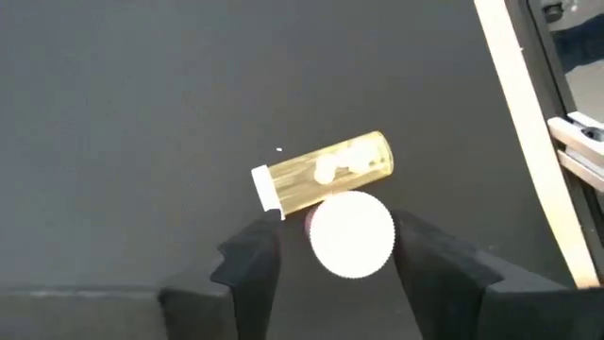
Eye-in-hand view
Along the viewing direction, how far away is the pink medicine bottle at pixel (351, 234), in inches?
3.7 inches.
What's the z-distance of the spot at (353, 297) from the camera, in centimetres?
15.0 centimetres.
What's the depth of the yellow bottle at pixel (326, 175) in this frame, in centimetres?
14.1 centimetres.
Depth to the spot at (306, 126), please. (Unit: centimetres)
15.7 centimetres.
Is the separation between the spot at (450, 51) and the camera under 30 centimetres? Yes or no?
Yes.
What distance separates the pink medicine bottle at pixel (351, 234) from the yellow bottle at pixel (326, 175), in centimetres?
5.0 centimetres.
